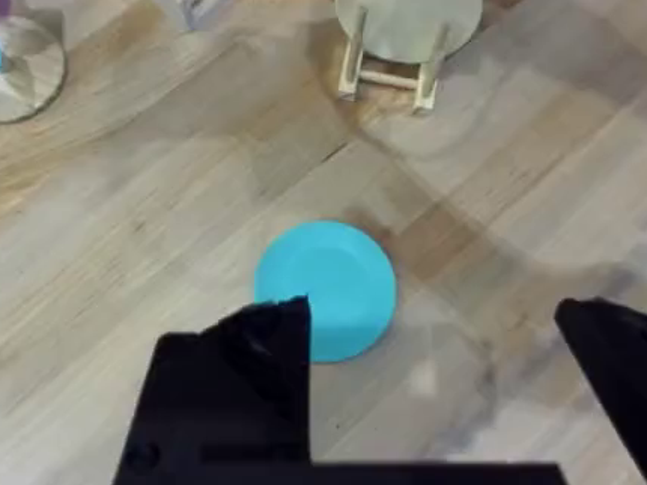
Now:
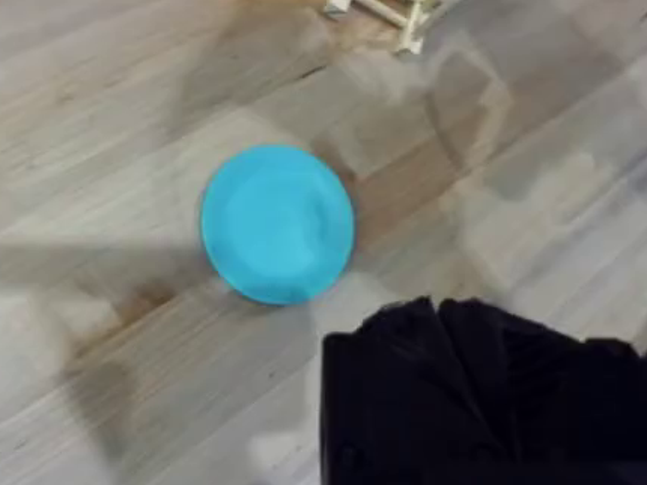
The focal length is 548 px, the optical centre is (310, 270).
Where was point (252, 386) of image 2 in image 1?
[320, 438]
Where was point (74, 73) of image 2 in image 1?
[145, 204]
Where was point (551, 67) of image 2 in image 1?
[590, 75]
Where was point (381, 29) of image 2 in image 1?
[396, 95]
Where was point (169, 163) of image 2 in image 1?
[224, 257]
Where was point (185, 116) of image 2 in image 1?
[232, 216]
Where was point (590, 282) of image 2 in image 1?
out of view
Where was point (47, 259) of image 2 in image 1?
[140, 352]
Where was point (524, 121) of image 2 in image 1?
[568, 137]
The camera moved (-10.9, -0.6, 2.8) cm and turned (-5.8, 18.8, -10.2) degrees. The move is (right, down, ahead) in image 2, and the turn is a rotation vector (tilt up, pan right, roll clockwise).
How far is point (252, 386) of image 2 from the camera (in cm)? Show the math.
Match in image 1: (320, 438)
Lens distortion: small
Without the rotation = (320, 438) rotated by (5.8, -18.8, 10.2) degrees = (111, 369)
Shift in x = 111 − 252 = -141 px
Pixels from centre = 111 − 310 = -199 px
Depth = (focal length × move right − pixels from centre × move ahead) ÷ shift = (548 × (-10.9) − (-199) × 2.8) ÷ (-141) = (-5973.2 − (-557.2)) ÷ (-141) = -5416 ÷ (-141) = 38.4 cm
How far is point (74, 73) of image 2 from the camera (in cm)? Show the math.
Match in image 1: (145, 204)
Lens distortion: small
Without the rotation = (145, 204) rotated by (5.8, -18.8, 10.2) degrees = (-63, 78)
Shift in x = -63 − 74 = -137 px
Pixels from centre = -63 − 310 = -373 px
Depth = (focal length × move right − pixels from centre × move ahead) ÷ shift = (548 × (-10.9) − (-373) × 2.8) ÷ (-137) = (-5973.2 − (-1044.4)) ÷ (-137) = -4928.8 ÷ (-137) = 36.0 cm
